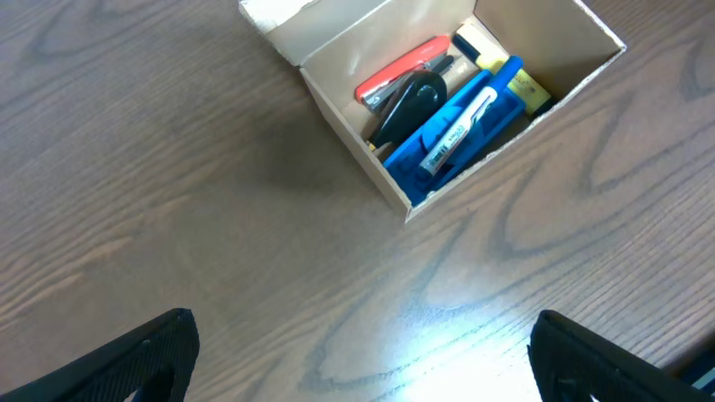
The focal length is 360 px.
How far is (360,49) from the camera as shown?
0.978 feet

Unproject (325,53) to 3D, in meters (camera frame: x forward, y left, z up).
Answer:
(0.270, 0.026, 0.111)

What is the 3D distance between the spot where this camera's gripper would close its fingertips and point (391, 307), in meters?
0.244

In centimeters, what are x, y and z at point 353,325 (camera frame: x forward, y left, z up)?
(33.0, 0.6, -11.3)

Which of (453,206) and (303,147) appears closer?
(453,206)

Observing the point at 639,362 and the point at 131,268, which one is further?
the point at 131,268

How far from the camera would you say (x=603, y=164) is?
333 mm

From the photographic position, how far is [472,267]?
32.9 centimetres

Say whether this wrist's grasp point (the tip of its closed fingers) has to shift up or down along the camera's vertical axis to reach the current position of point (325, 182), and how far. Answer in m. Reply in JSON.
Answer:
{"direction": "up", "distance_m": 0.052}

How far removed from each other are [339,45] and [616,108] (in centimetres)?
26.9

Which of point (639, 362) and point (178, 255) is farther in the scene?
point (178, 255)

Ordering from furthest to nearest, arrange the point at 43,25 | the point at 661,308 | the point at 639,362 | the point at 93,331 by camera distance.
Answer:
1. the point at 43,25
2. the point at 93,331
3. the point at 661,308
4. the point at 639,362

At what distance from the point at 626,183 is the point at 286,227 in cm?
31.8

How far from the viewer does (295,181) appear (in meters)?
0.357

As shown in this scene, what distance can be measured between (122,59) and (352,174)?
29.1 centimetres

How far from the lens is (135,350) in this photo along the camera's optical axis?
0.071 metres

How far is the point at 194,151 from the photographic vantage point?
37.2 cm

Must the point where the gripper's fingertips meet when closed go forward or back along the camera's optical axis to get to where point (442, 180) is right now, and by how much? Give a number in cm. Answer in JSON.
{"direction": "forward", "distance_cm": 22.6}

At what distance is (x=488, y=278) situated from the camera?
326 mm

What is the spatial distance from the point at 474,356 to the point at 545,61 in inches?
10.58

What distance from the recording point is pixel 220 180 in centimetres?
36.4

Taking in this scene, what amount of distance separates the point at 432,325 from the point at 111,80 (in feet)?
1.389

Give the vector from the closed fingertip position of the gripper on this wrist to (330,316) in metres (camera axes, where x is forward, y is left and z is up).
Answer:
(0.237, 0.027, -0.072)

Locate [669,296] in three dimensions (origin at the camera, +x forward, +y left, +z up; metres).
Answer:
(0.310, -0.267, -0.082)

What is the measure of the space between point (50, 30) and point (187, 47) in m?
0.170

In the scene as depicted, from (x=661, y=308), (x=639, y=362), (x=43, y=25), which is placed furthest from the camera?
(x=43, y=25)

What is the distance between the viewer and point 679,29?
348 millimetres
